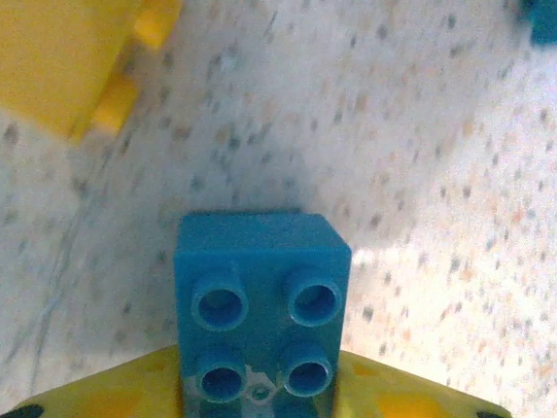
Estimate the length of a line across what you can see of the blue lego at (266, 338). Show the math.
Actual size ≈ 3.2 cm
Opposite edges: (179, 338), (339, 338)
Size in the image = 339 − 179 = 160 px
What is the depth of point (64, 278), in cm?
8.7
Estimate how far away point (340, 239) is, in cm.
7.2
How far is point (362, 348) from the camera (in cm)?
11.2
